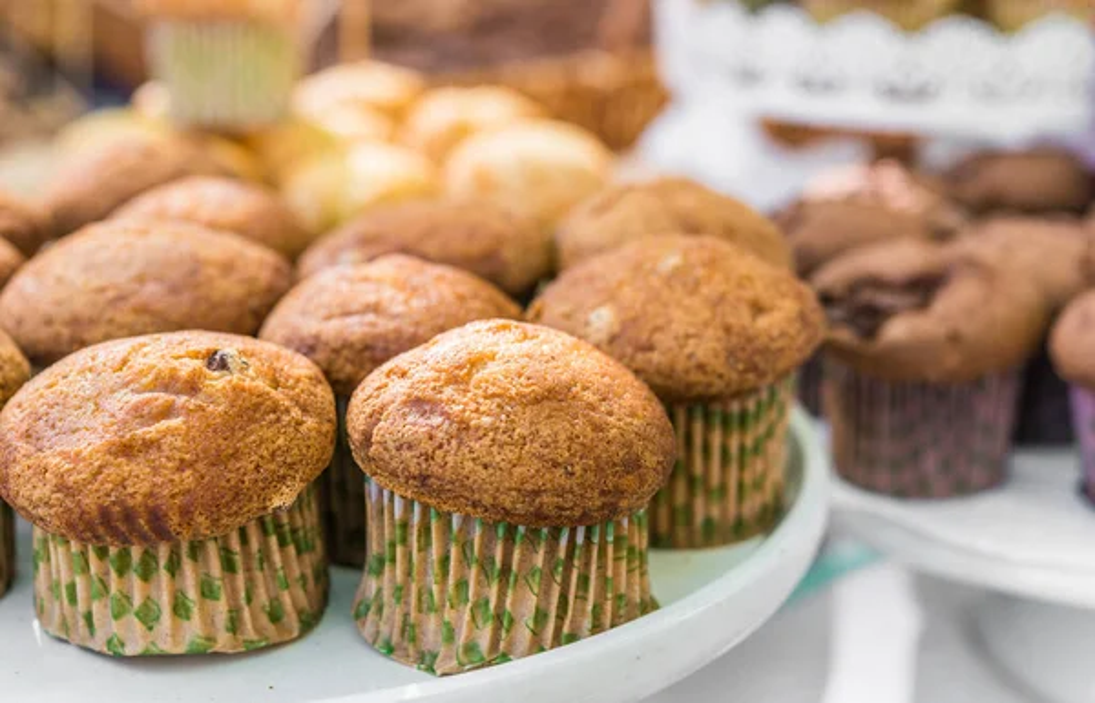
object length the paper baking cup at pixel (x=490, y=585) - 6 cm
width of the muffin at pixel (x=504, y=495) in scene - 8 cm
line length the paper baking cup at pixel (x=490, y=585) to the golden crust at pixel (x=511, y=430) - 4 cm
the golden crust at pixel (x=511, y=430) length estimate - 7 cm
